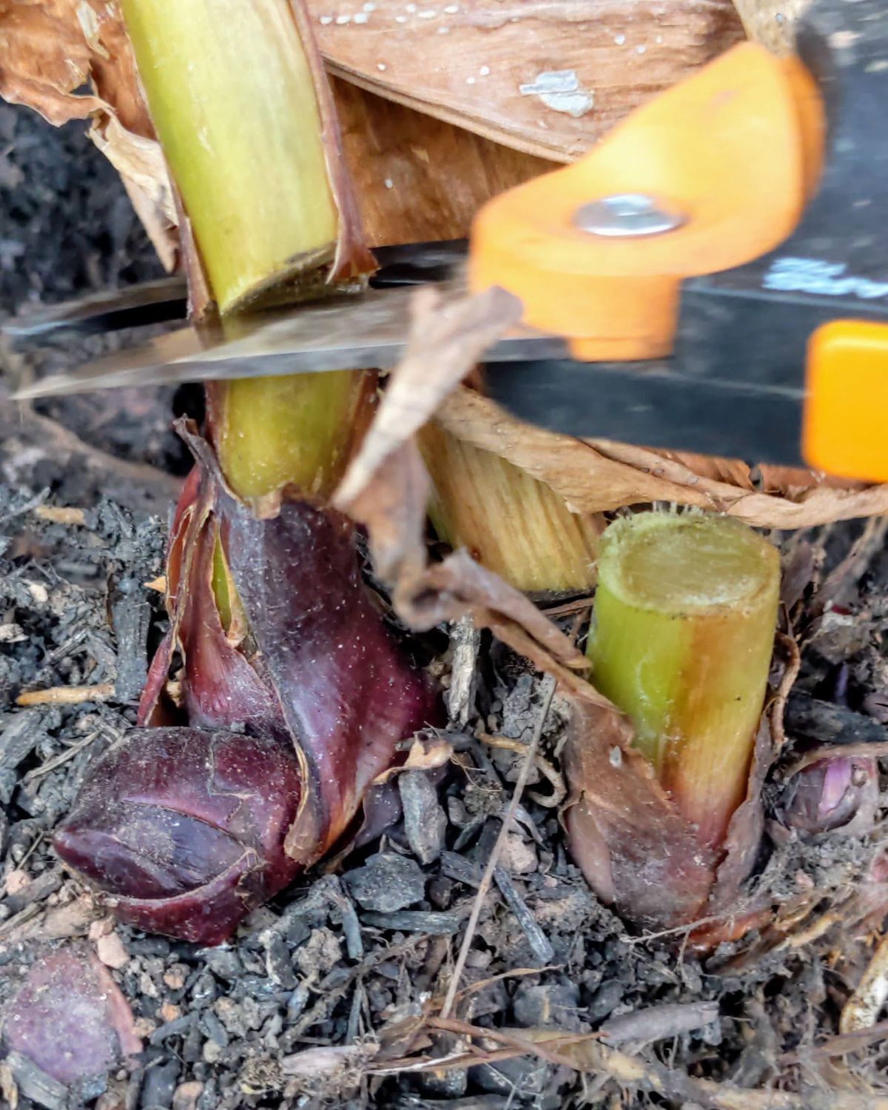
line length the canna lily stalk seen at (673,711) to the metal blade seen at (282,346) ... 7cm
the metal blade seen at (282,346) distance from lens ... 16cm
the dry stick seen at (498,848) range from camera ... 20cm
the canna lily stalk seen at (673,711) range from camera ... 19cm
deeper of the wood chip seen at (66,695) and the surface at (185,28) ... the wood chip seen at (66,695)
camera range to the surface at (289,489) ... 19cm
